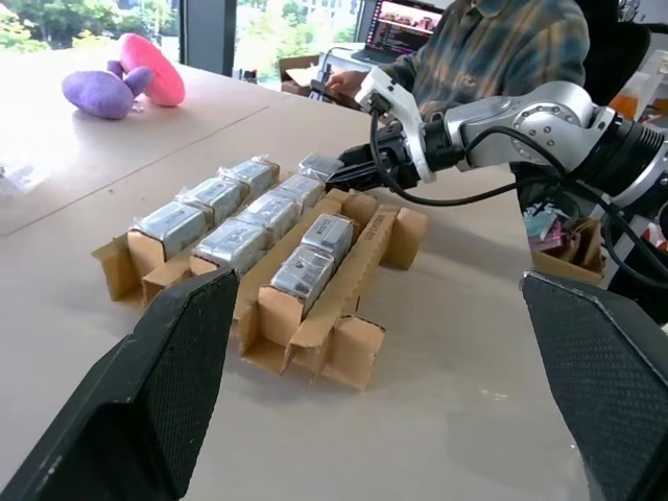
I need the actual distance from the seated person at [492, 46] to pixel [188, 402], not the on-screen one. Tell me briefly. Estimated: 97.5 cm.
Looking at this photo, what's the depth of the seated person at [492, 46]? Answer in a sentence. I'd estimate 85.4 cm.
What depth would a depth sensor at the camera report for pixel [402, 364]? Tell me briefly. About 26.7 cm from the camera.
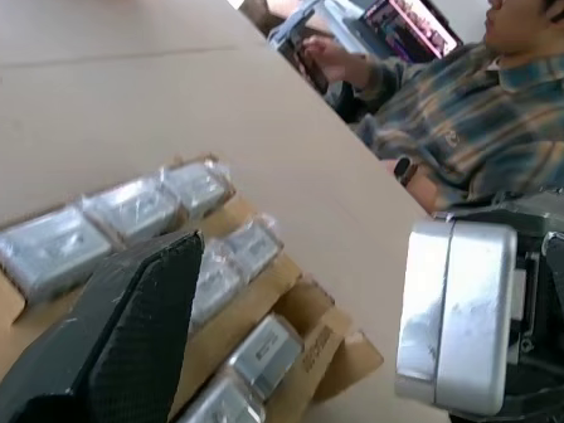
I need the actual distance from pixel [322, 103] to the seated person at [487, 111], not the on-screen one. Tell me briefly. Estimated: 35.8 cm.
Looking at this photo, what's the depth of the seated person at [487, 111]? Answer in a sentence. I'd estimate 89.7 cm.
What depth would a depth sensor at the camera report for pixel [325, 58]? Tell me briefly. About 104.1 cm from the camera.
